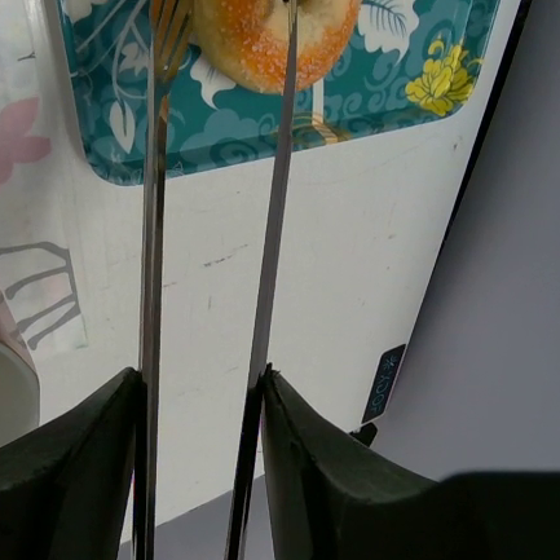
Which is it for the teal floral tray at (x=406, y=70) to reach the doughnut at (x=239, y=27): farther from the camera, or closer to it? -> closer
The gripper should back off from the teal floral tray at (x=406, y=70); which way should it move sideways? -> left
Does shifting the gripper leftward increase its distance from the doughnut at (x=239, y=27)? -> Yes
